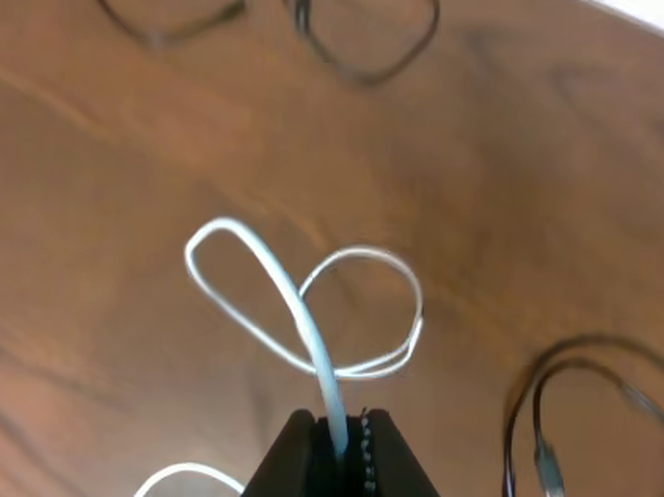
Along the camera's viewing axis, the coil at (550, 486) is 37 centimetres out.
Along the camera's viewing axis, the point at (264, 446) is 38 centimetres out.
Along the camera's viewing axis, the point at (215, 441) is 38 centimetres out.
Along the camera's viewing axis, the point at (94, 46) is 47 centimetres out.
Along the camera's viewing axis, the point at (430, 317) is 40 centimetres out.
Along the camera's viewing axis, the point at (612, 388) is 39 centimetres out.
